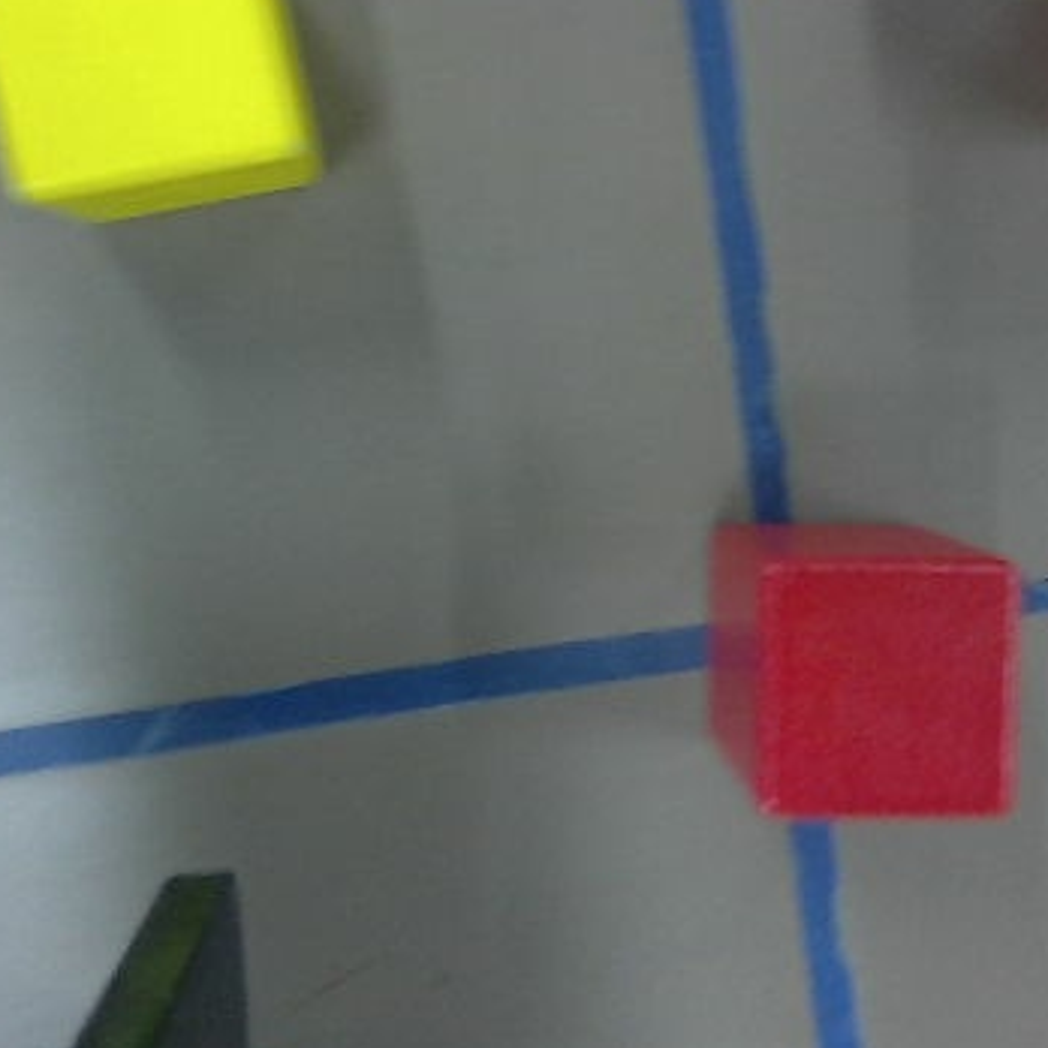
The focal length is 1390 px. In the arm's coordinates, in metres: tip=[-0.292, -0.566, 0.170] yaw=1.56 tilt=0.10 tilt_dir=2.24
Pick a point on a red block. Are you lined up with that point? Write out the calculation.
Red block: pixel (862, 639)
Going straight down, the gripper lands at: (545, 604)
Offset right in the image: about 0.063 m
Offset up in the image: about 0.000 m
Image right, in the arm's axes = (cos(yaw), sin(yaw)) = (cos(1.56), sin(1.56)) = (0.011, 1.000)
Image up, in the arm's axes = (-sin(yaw), cos(yaw)) = (-1.000, 0.011)
Move = offset right * image right + offset up * image up = 0.063 * (0.011, 1.000) + 0.000 * (-1.000, 0.011) = (0.001, 0.063) m
Target = tip + move = (-0.292, -0.566) + (0.001, 0.063) = (-0.291, -0.503) m
Length of the move = sqrt(0.001^2 + 0.063^2) = 0.063 m
Lined up (within 0.02 m)? 0.063 >= 0.02, so no
